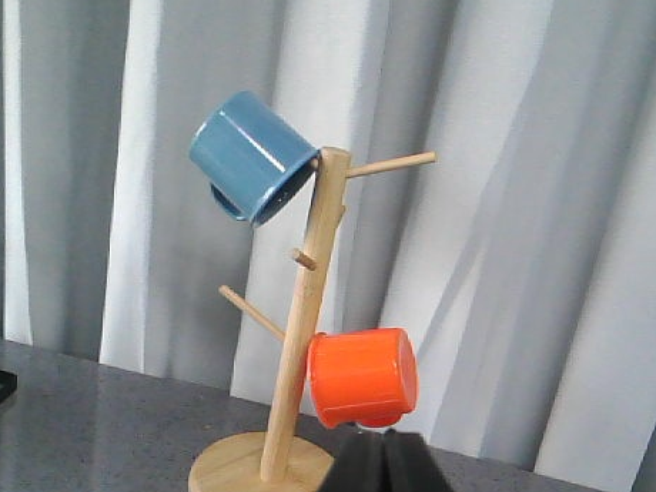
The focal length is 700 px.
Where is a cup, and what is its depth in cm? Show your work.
Pixel: (253, 159)
Edge pixels: (204, 121), (291, 198)
Size in pixels = sqrt((291 - 204)**2 + (198 - 121)**2) = 116 px
Physical size ~ 7.8 cm
Depth = focal length * physical size / size in pixels = 700 * 7.8 / 116 = 47.1 cm
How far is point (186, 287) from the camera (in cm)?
70.0
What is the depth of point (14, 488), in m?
0.531
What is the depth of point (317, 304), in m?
0.524
